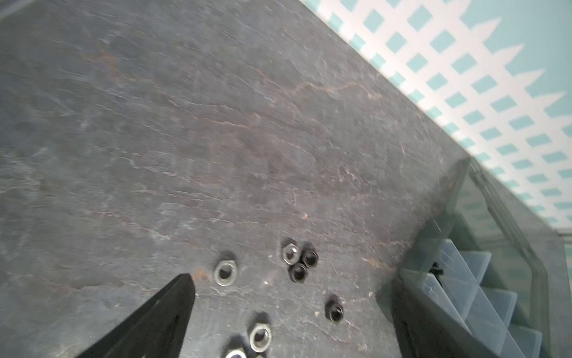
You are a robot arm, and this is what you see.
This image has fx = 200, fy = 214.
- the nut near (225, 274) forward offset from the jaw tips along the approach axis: 90 millimetres.
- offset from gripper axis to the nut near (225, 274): 71 millimetres to the left and 106 millimetres down.
